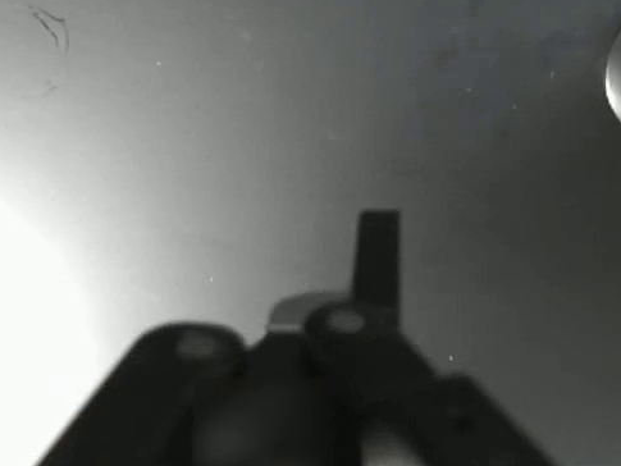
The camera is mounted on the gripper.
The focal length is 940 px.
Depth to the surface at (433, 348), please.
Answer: 64.3 cm
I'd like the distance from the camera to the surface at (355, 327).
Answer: 12.3 cm
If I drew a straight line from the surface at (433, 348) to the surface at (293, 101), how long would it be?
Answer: 19.9 cm
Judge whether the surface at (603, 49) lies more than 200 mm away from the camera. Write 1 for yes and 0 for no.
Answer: 1
